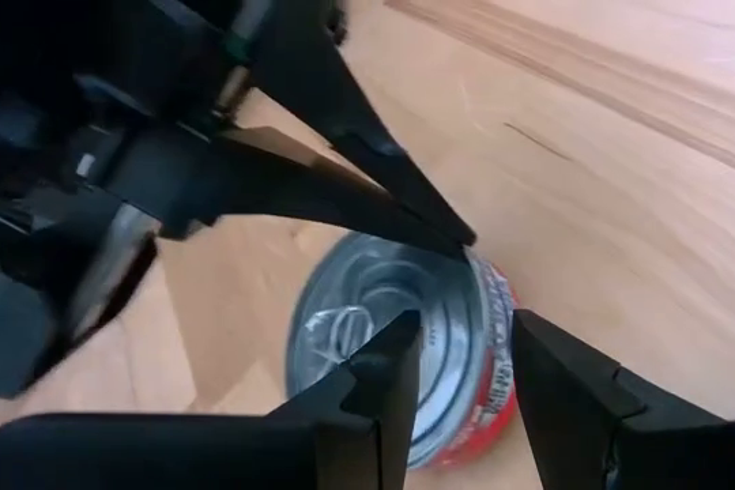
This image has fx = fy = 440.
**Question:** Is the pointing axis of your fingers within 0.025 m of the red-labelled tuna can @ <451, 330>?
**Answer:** yes

